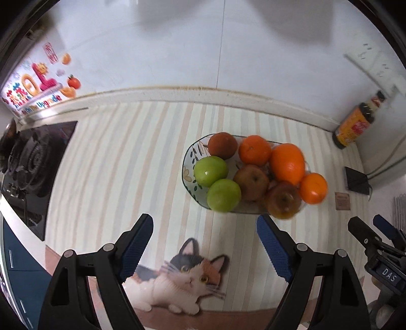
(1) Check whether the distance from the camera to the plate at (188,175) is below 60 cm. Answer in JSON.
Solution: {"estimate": true}
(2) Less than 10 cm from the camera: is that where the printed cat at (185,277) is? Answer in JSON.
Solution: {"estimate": false}
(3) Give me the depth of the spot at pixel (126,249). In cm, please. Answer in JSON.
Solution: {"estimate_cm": 7.0}
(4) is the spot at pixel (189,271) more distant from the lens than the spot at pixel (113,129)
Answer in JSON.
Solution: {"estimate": false}
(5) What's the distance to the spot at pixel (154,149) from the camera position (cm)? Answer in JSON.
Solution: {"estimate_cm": 32.9}
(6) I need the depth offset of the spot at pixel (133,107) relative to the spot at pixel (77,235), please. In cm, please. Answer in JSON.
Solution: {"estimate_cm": 12.8}
